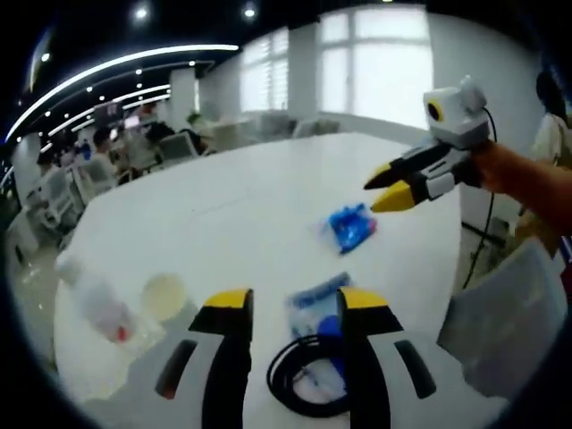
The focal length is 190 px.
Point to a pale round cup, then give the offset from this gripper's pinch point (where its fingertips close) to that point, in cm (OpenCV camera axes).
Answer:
(164,296), offset (-14.6, 4.8, 4.0)

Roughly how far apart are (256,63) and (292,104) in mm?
1528

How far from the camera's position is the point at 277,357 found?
16.7 centimetres

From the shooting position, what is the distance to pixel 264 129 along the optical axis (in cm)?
247.6

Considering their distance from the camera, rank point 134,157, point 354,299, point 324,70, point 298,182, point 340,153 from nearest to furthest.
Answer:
point 354,299
point 298,182
point 340,153
point 134,157
point 324,70

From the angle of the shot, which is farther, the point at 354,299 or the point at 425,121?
the point at 425,121

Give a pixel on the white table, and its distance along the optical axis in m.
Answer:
(268,196), 0.542 m

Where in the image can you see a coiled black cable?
[305,380]

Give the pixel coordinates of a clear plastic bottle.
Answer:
(96,307)

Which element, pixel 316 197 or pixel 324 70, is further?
pixel 324 70

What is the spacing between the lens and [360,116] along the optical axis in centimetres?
222.6

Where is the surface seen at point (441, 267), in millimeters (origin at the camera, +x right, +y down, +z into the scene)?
(301, 117, 284)

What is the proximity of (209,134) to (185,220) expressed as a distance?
10.150ft

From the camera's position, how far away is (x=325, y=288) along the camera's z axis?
0.829 feet

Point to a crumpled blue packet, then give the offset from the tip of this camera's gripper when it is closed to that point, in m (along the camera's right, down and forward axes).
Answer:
[351, 227], offset (0.126, -0.014, 0.266)

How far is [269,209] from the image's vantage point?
18.76 inches

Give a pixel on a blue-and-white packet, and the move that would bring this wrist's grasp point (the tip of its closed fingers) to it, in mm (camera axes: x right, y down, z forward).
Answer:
[315, 298], offset (33, 74, 123)

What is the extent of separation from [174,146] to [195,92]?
411.9cm

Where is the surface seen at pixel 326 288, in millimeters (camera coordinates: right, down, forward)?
(48, 112, 253)

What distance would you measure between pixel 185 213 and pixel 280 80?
342.1 centimetres

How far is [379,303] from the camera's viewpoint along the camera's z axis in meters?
0.09

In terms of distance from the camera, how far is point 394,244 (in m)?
0.36

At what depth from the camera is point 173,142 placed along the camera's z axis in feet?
4.91
